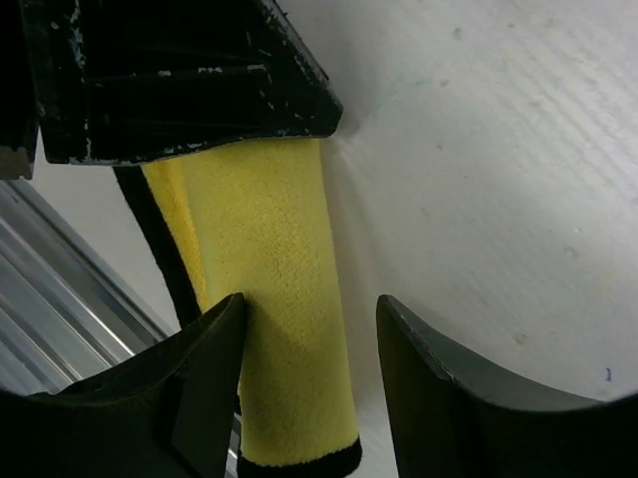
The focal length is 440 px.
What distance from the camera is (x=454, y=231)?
0.159 meters

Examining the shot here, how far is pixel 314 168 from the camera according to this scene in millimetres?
155

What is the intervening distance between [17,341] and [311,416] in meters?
0.195

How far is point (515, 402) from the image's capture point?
0.061m

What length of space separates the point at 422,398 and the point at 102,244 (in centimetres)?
17.9

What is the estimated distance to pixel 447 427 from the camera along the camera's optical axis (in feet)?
0.234

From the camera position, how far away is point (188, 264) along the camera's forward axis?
178mm

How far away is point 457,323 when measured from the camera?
0.167 metres

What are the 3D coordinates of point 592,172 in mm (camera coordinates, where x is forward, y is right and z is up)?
(142, 87, 21)

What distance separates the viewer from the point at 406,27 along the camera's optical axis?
14.9cm

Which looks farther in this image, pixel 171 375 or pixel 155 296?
pixel 155 296

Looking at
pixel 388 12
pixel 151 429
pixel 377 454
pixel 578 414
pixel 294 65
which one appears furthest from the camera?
pixel 377 454

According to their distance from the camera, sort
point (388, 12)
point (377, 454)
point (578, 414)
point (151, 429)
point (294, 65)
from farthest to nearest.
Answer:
point (377, 454)
point (388, 12)
point (294, 65)
point (151, 429)
point (578, 414)

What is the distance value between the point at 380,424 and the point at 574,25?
0.161m

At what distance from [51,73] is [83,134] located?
0.017 meters

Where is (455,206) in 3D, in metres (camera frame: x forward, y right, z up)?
(0.157, 0.048, 0.011)

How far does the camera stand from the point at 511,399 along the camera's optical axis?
0.063m

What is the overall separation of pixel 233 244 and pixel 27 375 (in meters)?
0.186

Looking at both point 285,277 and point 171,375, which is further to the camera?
point 285,277

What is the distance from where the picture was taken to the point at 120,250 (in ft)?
0.685

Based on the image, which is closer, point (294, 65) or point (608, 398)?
point (294, 65)

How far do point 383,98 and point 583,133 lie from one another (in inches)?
2.56

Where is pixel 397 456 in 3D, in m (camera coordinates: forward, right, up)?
(0.112, 0.020, -0.056)
